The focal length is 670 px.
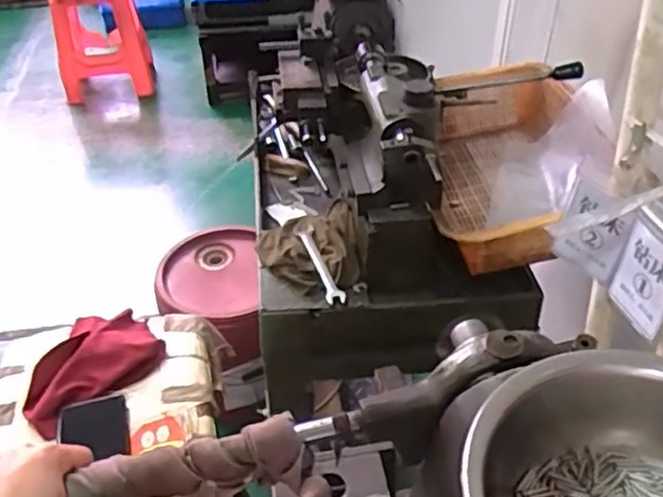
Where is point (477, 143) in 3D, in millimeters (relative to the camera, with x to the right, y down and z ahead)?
(255, -183, 1184)

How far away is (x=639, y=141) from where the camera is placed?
0.543 metres

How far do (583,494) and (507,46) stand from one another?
130.1 centimetres

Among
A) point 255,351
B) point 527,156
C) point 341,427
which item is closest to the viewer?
point 341,427

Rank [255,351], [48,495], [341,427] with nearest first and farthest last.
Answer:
[48,495], [341,427], [255,351]

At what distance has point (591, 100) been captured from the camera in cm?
101.5

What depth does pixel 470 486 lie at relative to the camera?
320 mm

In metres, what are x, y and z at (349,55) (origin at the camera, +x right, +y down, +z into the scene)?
(0.029, -0.310, 1.084)

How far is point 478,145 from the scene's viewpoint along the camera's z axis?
46.50 inches

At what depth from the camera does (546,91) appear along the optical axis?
3.634 feet

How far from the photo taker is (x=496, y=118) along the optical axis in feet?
3.867

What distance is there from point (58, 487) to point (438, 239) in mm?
564

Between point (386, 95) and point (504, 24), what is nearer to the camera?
point (386, 95)

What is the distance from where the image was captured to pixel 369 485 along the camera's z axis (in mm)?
658

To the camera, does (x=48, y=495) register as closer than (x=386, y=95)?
Yes

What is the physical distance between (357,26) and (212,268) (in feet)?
2.262

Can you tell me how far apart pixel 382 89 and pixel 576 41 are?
0.739m

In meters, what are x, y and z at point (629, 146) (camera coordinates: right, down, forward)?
(0.239, -0.082, 0.548)

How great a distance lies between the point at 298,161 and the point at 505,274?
17.20 inches

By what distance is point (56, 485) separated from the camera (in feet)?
1.450

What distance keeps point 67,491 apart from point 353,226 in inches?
22.42

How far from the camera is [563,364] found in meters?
0.379

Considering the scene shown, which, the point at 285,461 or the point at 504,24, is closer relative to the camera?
the point at 285,461
